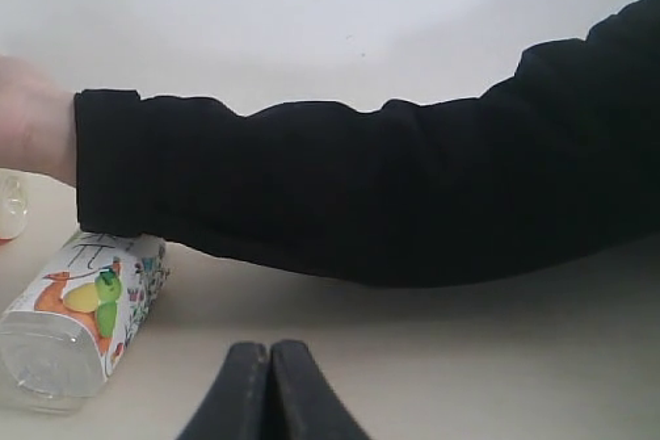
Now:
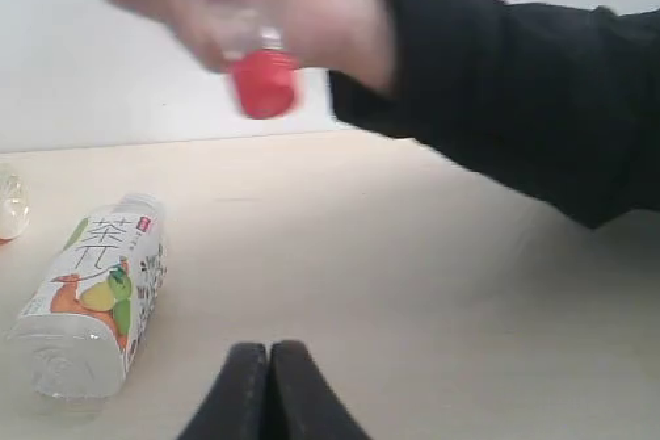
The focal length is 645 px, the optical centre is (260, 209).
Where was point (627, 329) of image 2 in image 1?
[626, 335]
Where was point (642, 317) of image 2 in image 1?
[641, 323]
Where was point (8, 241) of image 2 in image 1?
[8, 241]
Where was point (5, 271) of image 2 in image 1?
[3, 271]
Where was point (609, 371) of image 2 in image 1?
[605, 377]
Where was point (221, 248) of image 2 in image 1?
hidden
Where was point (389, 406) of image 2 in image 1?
[380, 411]
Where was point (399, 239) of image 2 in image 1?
hidden
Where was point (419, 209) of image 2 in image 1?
hidden
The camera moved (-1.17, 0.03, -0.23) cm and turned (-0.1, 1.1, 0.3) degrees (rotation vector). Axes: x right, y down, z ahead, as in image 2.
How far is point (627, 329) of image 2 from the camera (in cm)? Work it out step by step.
Same point in image 1: (626, 335)
Lens distortion: small
With the camera's turn undone = (626, 335) rotated by (0.1, -1.1, -0.3) degrees = (610, 331)
Parallax in x = 610 - 627 = -17 px
Pixels from centre = 610 - 260 = 350 px
Depth = (focal length × move right - pixels from centre × move ahead) / parallax = (645 × (-1.17) - 350 × (-0.23)) / (-17) = (-754.65 - (-80.5)) / (-17) = -674.15 / (-17) = 39.7 cm
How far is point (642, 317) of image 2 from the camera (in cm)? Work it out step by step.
Same point in image 1: (641, 323)
Lens distortion: small
With the camera's turn undone = (641, 323) rotated by (0.1, -1.1, -0.3) degrees = (625, 319)
Parallax in x = 625 - 642 = -17 px
Pixels from centre = 625 - 260 = 365 px
Depth = (focal length × move right - pixels from centre × move ahead) / parallax = (645 × (-1.17) - 365 × (-0.23)) / (-17) = (-754.65 - (-83.95)) / (-17) = -670.7 / (-17) = 39.5 cm
